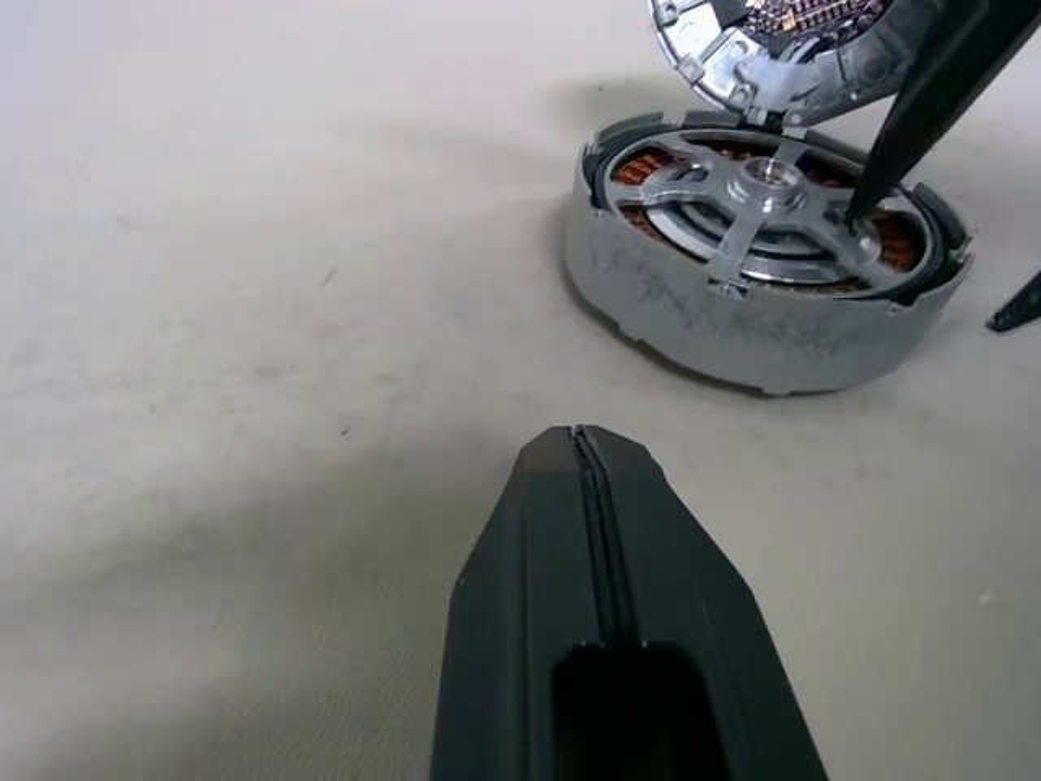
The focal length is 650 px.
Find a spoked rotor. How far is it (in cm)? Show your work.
Position in the image: (755, 202)
Endpoints: (598, 188), (934, 231)
Apparent span = sqrt((934 - 598)**2 + (231 - 188)**2) = 339 px
Physical span ~ 8.1 cm
Depth = focal length * physical span / apparent span = 650 * 8.1 / 339 = 15.5 cm
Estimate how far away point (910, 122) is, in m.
0.130
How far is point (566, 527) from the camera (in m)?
0.068
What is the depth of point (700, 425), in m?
0.138
